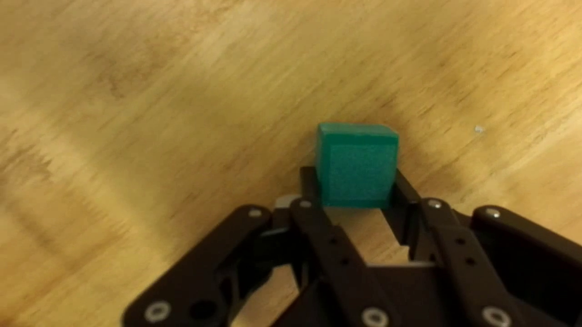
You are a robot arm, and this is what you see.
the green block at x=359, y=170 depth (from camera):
0.15 meters.
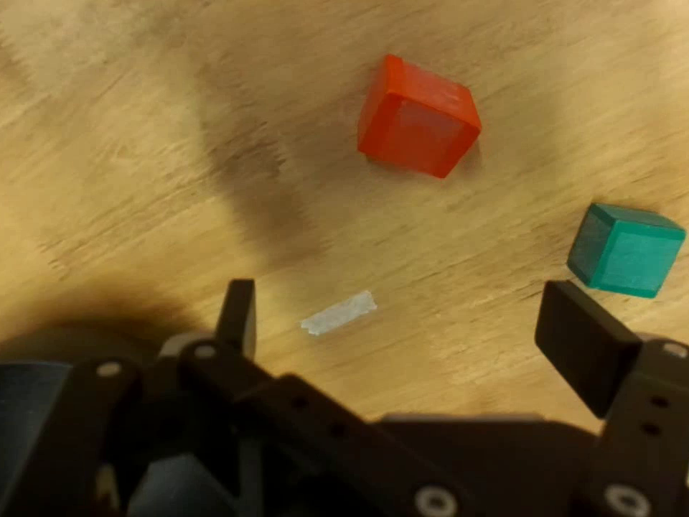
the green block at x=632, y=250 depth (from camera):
0.24 meters.
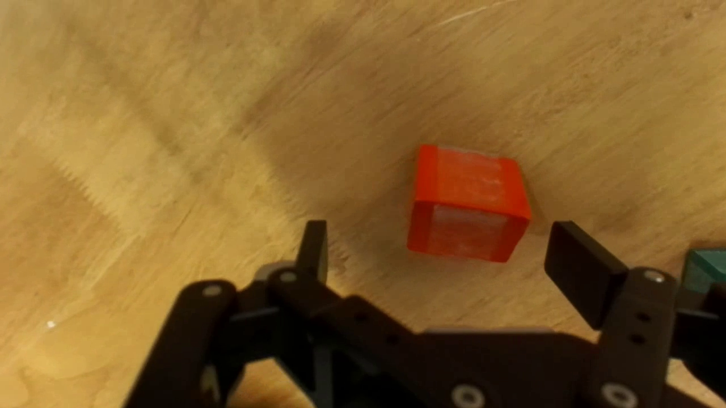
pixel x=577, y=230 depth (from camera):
0.15 meters.
